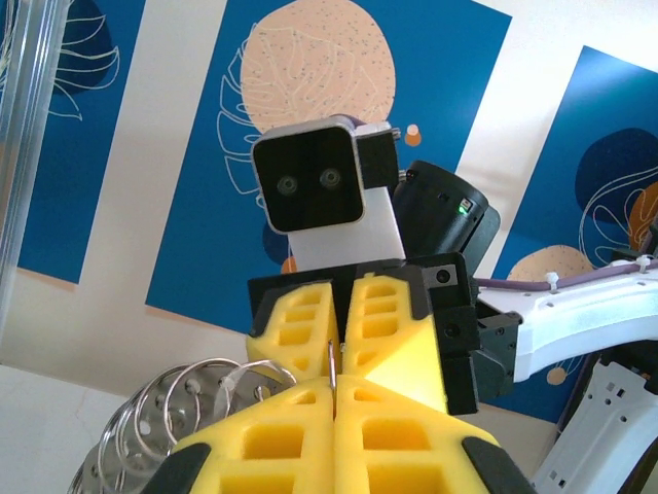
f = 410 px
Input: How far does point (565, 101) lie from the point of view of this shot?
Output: 64.1 cm.
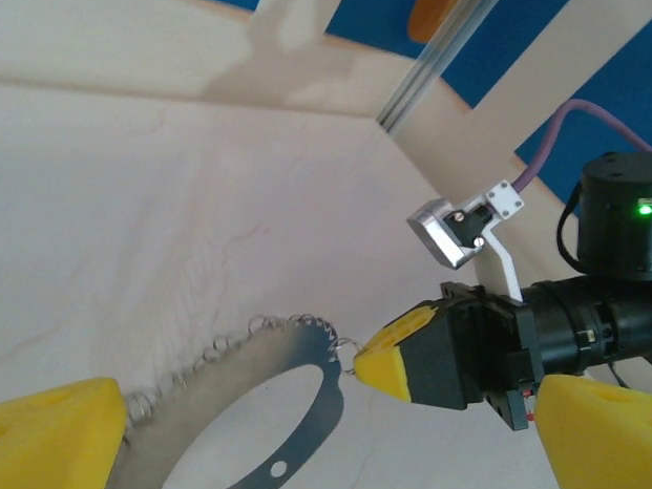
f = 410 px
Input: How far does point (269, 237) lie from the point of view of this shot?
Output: 46.0 cm.
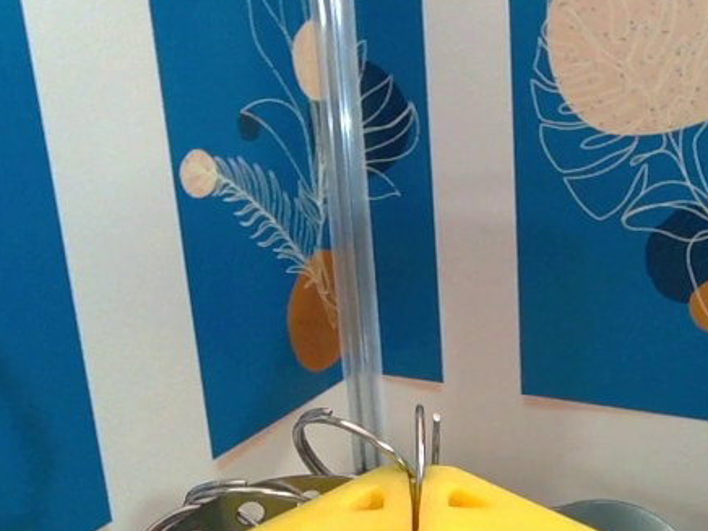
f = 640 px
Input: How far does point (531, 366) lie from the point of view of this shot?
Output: 78.6 cm.
